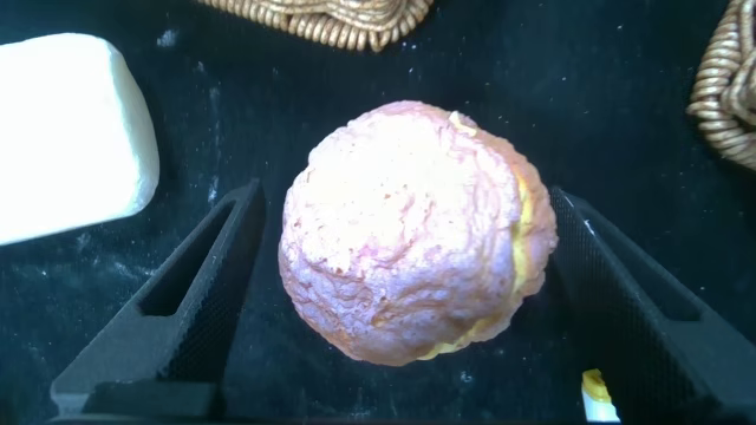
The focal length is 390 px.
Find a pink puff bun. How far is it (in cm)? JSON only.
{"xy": [406, 230], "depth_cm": 8.1}
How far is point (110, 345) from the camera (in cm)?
6.9
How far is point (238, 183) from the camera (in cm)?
13.9
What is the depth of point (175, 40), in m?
0.14
